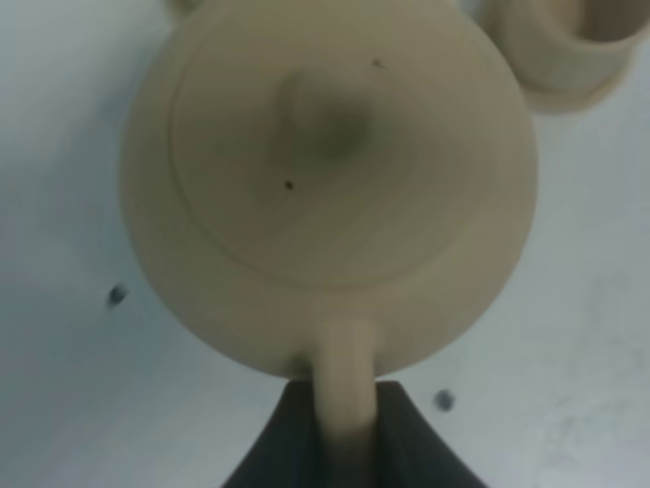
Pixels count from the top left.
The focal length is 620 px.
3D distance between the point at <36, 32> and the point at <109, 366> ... 16 cm.
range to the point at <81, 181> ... 27 cm.
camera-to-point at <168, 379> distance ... 26 cm.
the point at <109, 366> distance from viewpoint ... 26 cm.
